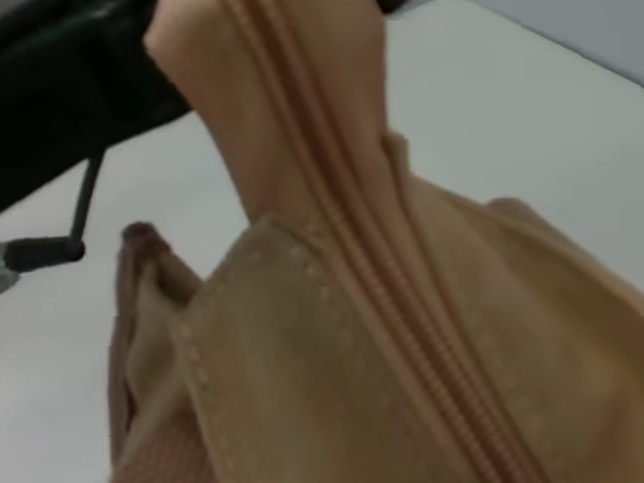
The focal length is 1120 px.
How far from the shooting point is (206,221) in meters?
0.689

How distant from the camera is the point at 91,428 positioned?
0.562m

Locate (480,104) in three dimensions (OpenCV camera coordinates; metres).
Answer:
(0.100, -0.087, 0.703)

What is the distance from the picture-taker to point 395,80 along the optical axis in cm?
76.2

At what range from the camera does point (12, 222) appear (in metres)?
0.748

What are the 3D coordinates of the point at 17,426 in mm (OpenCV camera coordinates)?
(-149, 91, 579)

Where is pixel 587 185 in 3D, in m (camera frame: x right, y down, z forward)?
(0.143, -0.030, 0.596)

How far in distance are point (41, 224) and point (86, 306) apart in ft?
0.356

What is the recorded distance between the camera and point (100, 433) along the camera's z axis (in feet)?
1.823

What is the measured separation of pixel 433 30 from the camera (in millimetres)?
809

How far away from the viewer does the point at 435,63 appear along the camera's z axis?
30.13 inches

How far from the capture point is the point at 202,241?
2.199 feet

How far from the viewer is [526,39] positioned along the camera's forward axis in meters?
0.754
